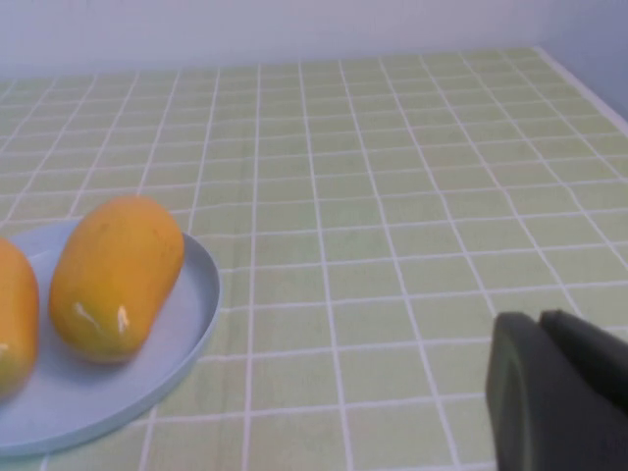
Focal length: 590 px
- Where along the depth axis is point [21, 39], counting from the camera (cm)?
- ~67.5 centimeters.
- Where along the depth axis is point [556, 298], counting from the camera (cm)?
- ~37.4 centimeters.
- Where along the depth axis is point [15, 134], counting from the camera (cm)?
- ~57.4 centimeters.
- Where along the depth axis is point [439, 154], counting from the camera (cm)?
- ~52.3 centimeters.
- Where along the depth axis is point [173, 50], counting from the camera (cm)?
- ~69.2 centimeters.
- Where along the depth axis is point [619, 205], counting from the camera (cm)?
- ~45.2 centimeters.
